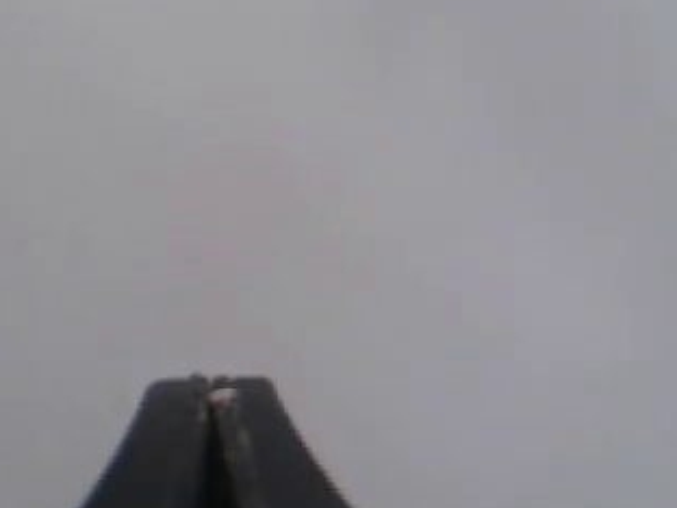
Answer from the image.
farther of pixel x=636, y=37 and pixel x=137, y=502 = pixel x=636, y=37
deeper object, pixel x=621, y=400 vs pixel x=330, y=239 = pixel x=621, y=400
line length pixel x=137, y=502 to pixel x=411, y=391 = 44 cm
